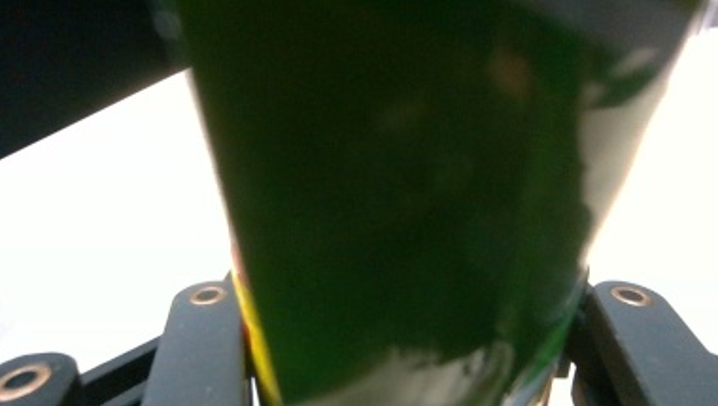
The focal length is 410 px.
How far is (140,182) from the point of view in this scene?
1.111ft

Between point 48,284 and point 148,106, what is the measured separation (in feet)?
1.00

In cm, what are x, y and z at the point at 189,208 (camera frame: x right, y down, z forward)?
(-12.0, 0.4, 29.0)

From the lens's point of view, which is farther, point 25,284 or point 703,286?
point 25,284

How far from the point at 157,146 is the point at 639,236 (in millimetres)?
388

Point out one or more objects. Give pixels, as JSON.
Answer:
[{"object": "pouch", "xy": [409, 186]}]

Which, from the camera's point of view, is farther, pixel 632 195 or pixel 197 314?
pixel 632 195

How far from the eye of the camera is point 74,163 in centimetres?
39.8

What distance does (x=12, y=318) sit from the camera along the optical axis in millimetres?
234

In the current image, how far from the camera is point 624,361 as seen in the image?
61 mm

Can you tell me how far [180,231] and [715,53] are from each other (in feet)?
1.37

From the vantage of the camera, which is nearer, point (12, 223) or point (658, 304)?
point (658, 304)

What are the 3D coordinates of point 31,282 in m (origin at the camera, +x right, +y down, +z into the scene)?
(-0.208, 0.050, 0.258)

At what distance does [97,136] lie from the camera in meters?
0.45

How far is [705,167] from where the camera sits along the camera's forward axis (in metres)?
0.22

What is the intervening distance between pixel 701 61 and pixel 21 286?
19.84 inches

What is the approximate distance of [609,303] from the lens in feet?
0.24

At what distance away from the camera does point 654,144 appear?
24.2 cm
